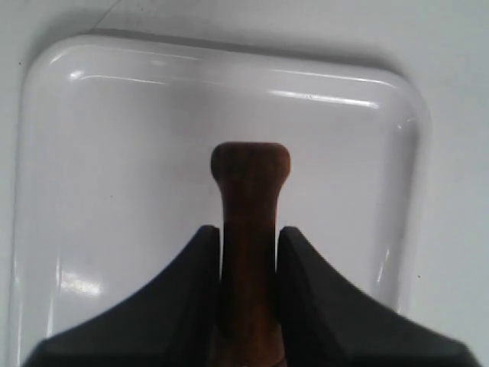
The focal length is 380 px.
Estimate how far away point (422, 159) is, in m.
0.20
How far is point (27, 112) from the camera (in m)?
0.19
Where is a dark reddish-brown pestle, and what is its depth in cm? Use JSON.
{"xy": [248, 222], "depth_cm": 10.4}
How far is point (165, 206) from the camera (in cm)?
19.8
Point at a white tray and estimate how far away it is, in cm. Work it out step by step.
Position in the image: (62, 85)
Edges: (16, 199), (407, 214)
Apparent size = sqrt((407 - 16)^2 + (214 - 199)^2) = 391 px
True size: about 20.4 cm
Depth = focal length * true size / apparent size = 380 * 20.4 / 391 = 19.8 cm
